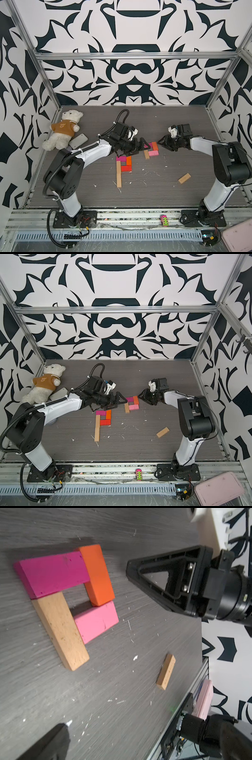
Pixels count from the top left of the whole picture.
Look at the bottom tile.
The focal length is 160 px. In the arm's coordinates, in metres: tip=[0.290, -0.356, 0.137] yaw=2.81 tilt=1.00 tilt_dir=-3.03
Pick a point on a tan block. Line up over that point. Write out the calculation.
Tan block: at (61, 630)
Going straight down, the gripper lands at: (47, 688)
Gap right in the image ≈ 0.010 m
Gap up in the image ≈ 0.056 m
Image right, in the arm's axes = (cos(yaw), sin(yaw)) = (cos(2.81), sin(2.81)) = (-0.946, 0.326)
Image up, in the arm's axes = (-sin(yaw), cos(yaw)) = (-0.326, -0.946)
Move = gap right · image right + gap up · image up = 0.010 · (-0.946, 0.326) + 0.056 · (-0.326, -0.946) = (-0.028, -0.050) m
New position = tip + move = (0.290, -0.356) + (-0.028, -0.050) = (0.262, -0.406) m
Distance to move = √((-0.028)² + (-0.050)²) = 0.057 m
Lined up already (within 0.02 m)? 0.057 ≥ 0.02, so no
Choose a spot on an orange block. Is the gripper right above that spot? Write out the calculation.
Orange block: at (97, 574)
Going straight down, the gripper lands at: (47, 688)
Gap right in the image ≈ 0.055 m
Gap up in the image ≈ 0.117 m
Image right, in the arm's axes = (cos(yaw), sin(yaw)) = (cos(2.81), sin(2.81)) = (-0.946, 0.326)
Image up, in the arm's axes = (-sin(yaw), cos(yaw)) = (-0.326, -0.946)
Move = gap right · image right + gap up · image up = 0.055 · (-0.946, 0.326) + 0.117 · (-0.326, -0.946) = (-0.090, -0.093) m
New position = tip + move = (0.290, -0.356) + (-0.090, -0.093) = (0.200, -0.449) m
Distance to move = √((-0.090)² + (-0.093)²) = 0.129 m
Lined up (within 0.02 m)? 0.129 ≥ 0.02, so no
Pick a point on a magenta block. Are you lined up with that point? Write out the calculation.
Magenta block: at (54, 574)
Going straight down, the gripper lands at: (47, 688)
Gap right in the image ≈ 0.005 m
Gap up in the image ≈ 0.105 m
Image right, in the arm's axes = (cos(yaw), sin(yaw)) = (cos(2.81), sin(2.81)) = (-0.946, 0.326)
Image up, in the arm's axes = (-sin(yaw), cos(yaw)) = (-0.326, -0.946)
Move = gap right · image right + gap up · image up = 0.005 · (-0.946, 0.326) + 0.105 · (-0.326, -0.946) = (-0.039, -0.098) m
New position = tip + move = (0.290, -0.356) + (-0.039, -0.098) = (0.251, -0.454) m
Distance to move = √((-0.039)² + (-0.098)²) = 0.105 m
Lined up (within 0.02 m)? 0.105 ≥ 0.02, so no
